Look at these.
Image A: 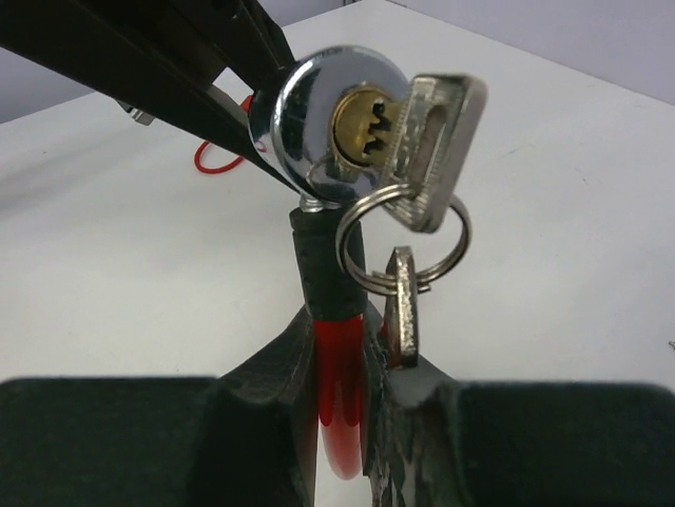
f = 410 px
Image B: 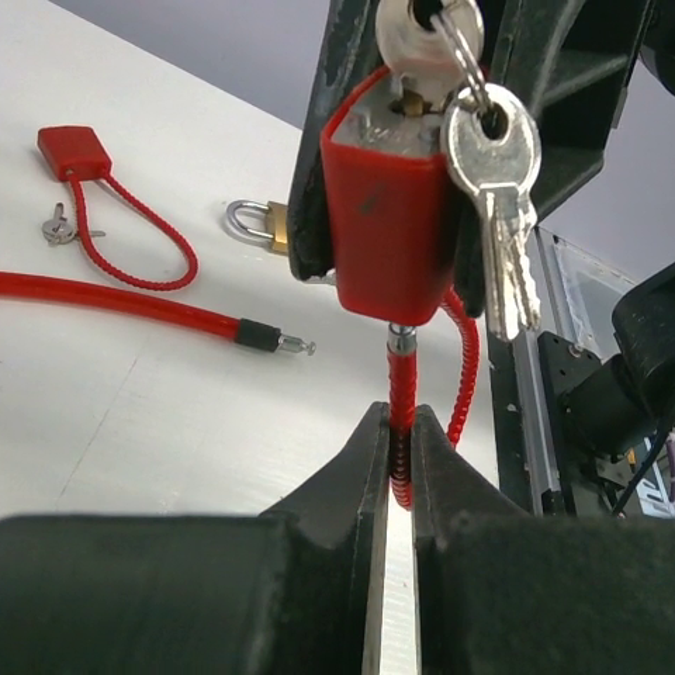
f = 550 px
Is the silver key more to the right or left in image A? right
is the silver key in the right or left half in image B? right
